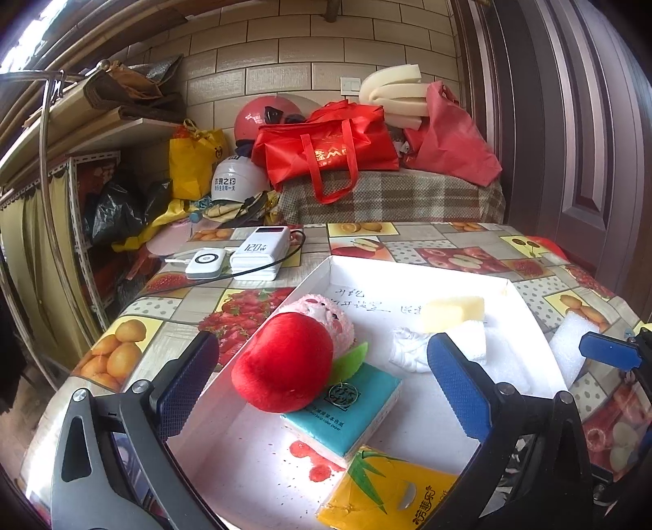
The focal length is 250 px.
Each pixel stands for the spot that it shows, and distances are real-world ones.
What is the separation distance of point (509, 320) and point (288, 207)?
624 mm

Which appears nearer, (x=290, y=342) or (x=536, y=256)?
(x=290, y=342)

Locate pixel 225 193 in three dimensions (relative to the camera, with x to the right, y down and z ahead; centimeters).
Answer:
(-31.8, -24.2, 75.8)

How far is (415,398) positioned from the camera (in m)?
0.17

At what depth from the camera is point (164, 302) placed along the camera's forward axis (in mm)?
295

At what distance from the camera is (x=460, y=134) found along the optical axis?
612 millimetres

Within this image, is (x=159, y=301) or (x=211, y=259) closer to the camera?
(x=159, y=301)

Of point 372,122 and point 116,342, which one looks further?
point 372,122

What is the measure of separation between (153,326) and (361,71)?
3.666 ft

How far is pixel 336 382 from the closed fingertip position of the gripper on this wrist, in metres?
0.05

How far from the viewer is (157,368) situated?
19.3 centimetres

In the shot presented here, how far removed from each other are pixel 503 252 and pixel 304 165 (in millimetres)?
535

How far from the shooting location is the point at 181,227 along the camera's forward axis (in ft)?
2.38

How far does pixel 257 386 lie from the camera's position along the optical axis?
0.12 meters

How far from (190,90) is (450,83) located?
118.0 cm

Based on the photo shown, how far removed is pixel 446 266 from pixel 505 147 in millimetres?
667

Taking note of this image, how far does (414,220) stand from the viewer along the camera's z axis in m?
0.73

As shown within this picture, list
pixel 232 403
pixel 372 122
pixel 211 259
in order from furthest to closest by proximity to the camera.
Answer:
pixel 372 122
pixel 211 259
pixel 232 403

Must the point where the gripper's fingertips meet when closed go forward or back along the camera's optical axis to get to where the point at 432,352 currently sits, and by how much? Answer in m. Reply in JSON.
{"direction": "back", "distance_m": 0.029}

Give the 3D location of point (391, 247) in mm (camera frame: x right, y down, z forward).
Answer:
(133, -37, 471)

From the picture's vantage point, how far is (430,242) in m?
0.50

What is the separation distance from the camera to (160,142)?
2.698 feet

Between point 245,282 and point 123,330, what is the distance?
0.19 meters

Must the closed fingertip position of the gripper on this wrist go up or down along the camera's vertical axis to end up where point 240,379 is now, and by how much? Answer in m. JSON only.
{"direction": "down", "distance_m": 0.027}

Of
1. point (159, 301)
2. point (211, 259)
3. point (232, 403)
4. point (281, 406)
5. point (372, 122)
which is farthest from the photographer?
point (372, 122)

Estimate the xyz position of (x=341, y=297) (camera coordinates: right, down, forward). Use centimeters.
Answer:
(2.3, 3.9, 31.5)

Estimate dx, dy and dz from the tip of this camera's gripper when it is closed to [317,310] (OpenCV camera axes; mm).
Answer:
(-4, 2, 79)
